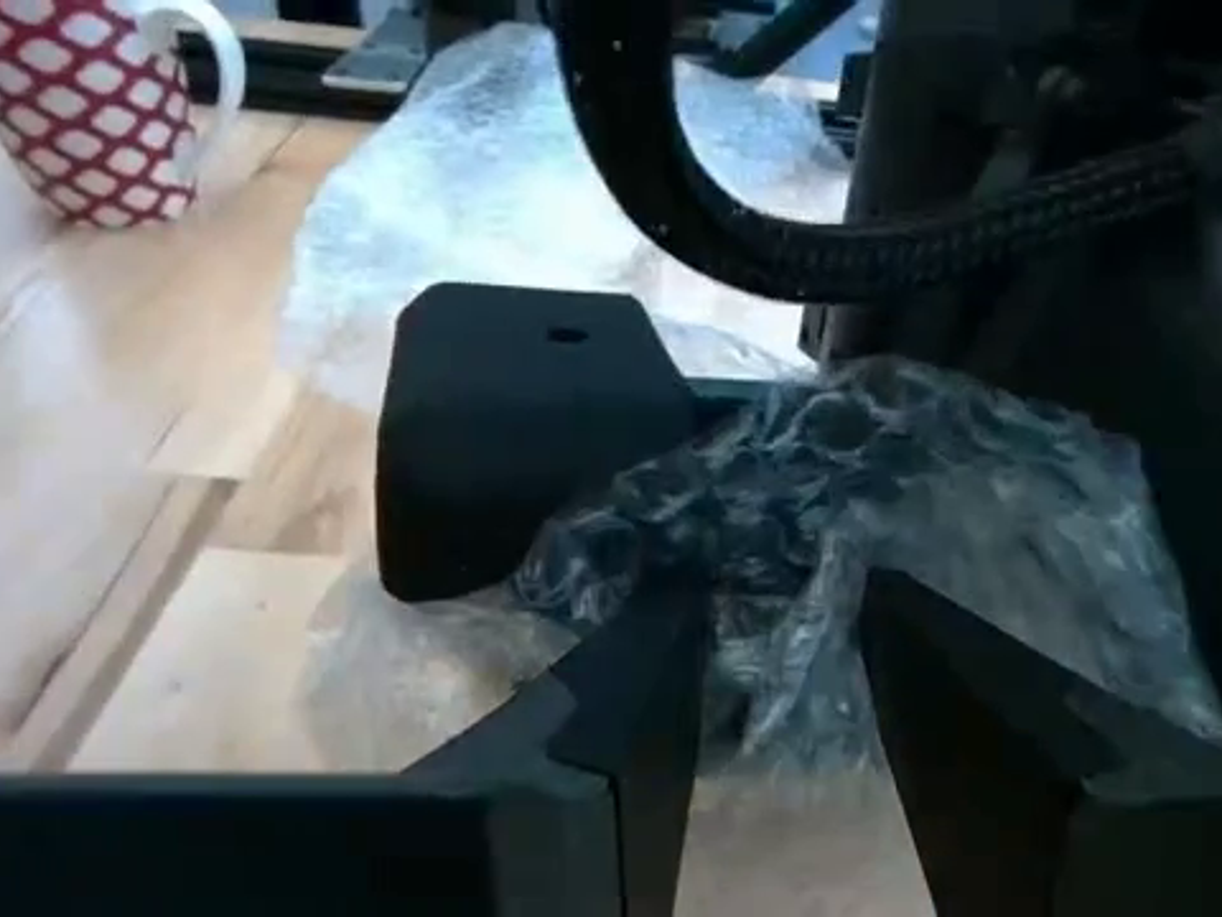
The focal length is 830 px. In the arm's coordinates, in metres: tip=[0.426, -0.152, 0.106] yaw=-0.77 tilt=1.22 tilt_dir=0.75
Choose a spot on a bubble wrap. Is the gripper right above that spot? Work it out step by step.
Bubble wrap: at (759, 635)
Spot straight below the gripper: (794, 616)
Error right in the picture ≈ -0.004 m
Error up in the picture ≈ -0.001 m
Picture right, in the arm's axes = (cos(yaw), sin(yaw)) = (cos(-0.77), sin(-0.77)) = (0.718, -0.696)
Picture up, in the arm's axes = (-sin(yaw), cos(yaw)) = (0.696, 0.718)
Move = error right × picture right + error up × picture up = -0.004 × (0.718, -0.696) + (-0.001) × (0.696, 0.718) = (-0.004, 0.002) m
Goal = tip + move = (0.426, -0.152) + (-0.004, 0.002) = (0.422, -0.150) m
Distance to move = √((-0.004)² + 0.002²) = 0.004 m
Lined up (within 0.02 m)? 0.004 < 0.02, so yes
